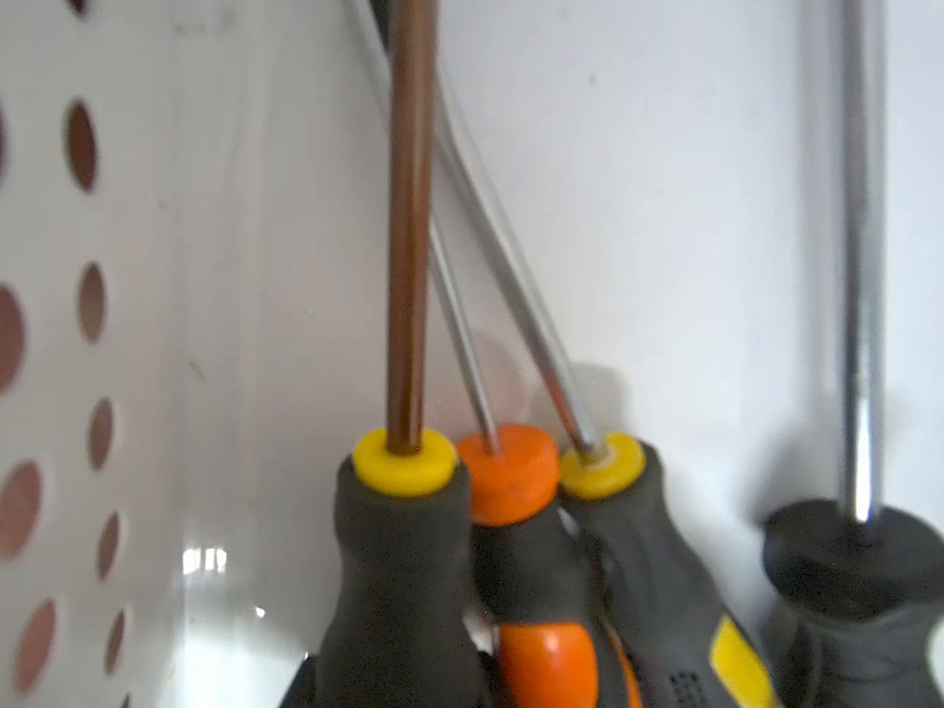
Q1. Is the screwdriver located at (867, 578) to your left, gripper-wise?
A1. Nope.

